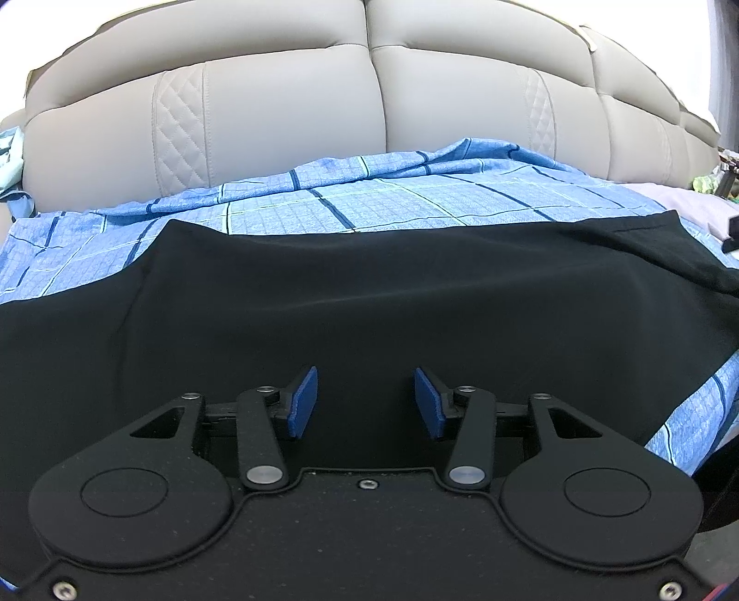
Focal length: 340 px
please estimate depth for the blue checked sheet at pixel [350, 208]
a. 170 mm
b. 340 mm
b

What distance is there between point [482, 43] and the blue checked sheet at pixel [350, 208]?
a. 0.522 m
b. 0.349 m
a

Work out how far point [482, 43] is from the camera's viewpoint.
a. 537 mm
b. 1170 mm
a

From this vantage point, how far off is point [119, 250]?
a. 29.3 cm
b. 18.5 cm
a

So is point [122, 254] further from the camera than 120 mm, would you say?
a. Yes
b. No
a

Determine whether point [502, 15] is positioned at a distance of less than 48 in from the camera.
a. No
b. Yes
b

